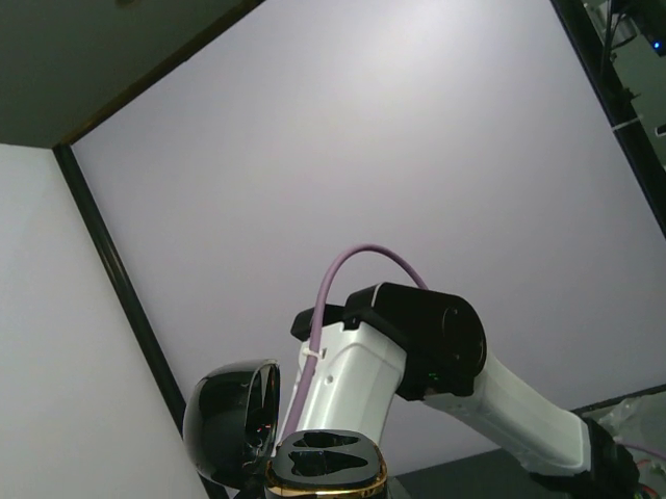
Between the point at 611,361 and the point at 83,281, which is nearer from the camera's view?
the point at 611,361

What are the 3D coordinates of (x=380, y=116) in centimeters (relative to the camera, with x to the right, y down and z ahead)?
(8.4, -23.7, 81.4)

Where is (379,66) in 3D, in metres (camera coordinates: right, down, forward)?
(0.082, -0.325, 0.804)

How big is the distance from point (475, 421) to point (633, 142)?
0.54 meters

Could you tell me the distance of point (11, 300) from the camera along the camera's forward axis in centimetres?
78.6

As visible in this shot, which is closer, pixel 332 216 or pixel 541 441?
pixel 541 441

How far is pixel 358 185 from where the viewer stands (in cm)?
84.2

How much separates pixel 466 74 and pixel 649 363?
1.834ft

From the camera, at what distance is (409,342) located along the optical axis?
29.9 centimetres

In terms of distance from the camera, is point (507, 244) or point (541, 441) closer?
point (541, 441)

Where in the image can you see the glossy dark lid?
[229, 421]

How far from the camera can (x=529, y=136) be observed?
0.74 m

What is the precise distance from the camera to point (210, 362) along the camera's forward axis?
0.99 meters

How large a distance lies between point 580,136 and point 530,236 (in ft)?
0.57

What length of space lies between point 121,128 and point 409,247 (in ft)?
2.23

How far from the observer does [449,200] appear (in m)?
0.80

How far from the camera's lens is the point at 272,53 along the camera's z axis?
861 millimetres

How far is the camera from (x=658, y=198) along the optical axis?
68.6cm
